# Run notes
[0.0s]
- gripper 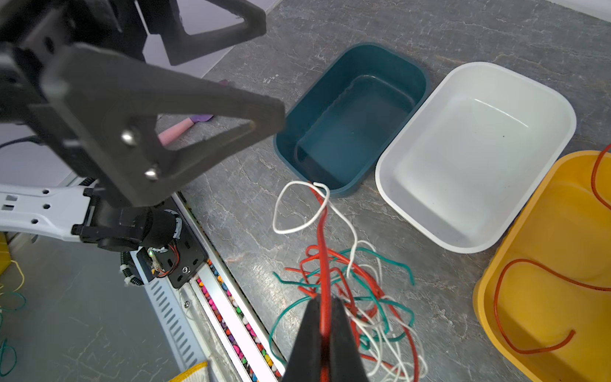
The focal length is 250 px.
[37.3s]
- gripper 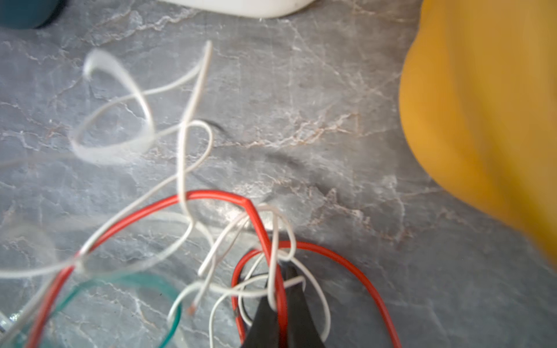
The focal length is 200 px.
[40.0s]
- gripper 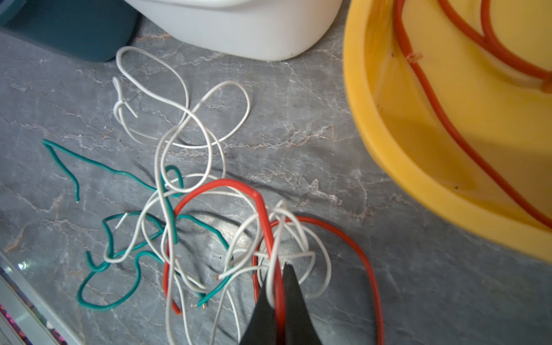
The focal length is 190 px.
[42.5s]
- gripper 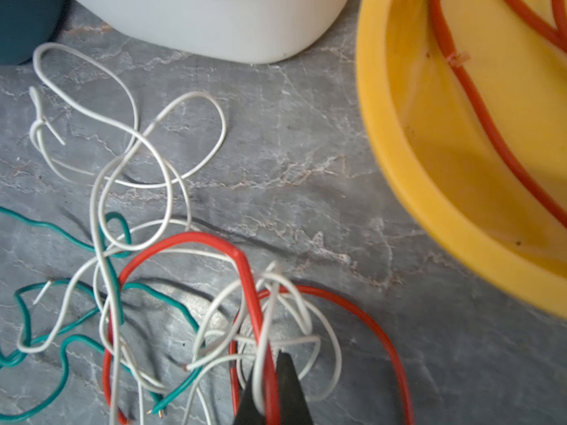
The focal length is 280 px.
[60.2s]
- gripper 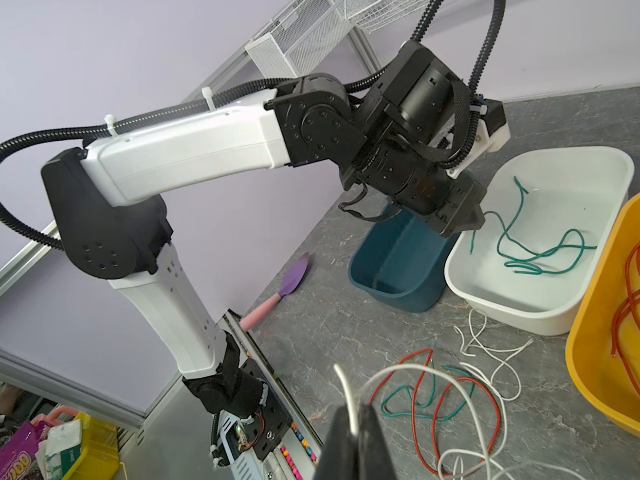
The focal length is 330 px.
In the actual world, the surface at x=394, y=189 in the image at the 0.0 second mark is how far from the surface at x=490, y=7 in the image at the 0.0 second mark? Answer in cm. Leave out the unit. 38.2
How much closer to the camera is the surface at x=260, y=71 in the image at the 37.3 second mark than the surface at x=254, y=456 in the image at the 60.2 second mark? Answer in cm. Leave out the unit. 43.5
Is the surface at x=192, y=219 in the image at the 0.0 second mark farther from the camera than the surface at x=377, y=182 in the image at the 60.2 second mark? yes
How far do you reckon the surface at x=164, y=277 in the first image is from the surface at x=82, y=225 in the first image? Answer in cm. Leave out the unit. 16.1
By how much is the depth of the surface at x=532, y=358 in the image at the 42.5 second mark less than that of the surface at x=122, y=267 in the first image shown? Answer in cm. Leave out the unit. 38.6
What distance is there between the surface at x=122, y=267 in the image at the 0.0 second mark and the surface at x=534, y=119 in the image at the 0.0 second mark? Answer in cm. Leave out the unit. 71.2
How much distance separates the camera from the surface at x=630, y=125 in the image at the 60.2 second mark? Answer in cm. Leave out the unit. 44.2
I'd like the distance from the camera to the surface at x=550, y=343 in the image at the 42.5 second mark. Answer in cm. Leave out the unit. 10.1
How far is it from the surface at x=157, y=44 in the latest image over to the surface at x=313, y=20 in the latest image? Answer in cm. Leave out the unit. 35.6
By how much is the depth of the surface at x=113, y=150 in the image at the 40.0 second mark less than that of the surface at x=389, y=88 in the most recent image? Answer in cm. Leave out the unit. 10.6
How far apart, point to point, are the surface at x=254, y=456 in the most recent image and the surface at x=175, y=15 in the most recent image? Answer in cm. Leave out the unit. 79.5
